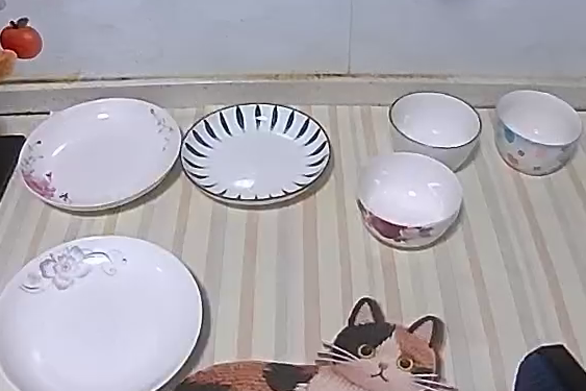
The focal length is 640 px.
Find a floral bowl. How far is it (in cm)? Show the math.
Position in the image: (409, 198)
Edge pixels: (357, 200), (463, 200)
Apparent span = 463 − 357 = 106 px
Actual span ≈ 11.7 cm
Distance = focal length × actual span ÷ apparent span = 640 × 11.7 ÷ 106 = 70.6 cm
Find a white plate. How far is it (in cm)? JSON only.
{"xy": [97, 323], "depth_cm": 61.2}
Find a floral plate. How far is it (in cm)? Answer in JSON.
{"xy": [99, 151], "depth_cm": 81.8}
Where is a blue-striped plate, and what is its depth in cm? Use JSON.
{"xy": [255, 151], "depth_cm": 80.3}
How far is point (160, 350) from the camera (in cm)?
58.5
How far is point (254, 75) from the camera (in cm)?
86.1
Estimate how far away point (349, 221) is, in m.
0.708
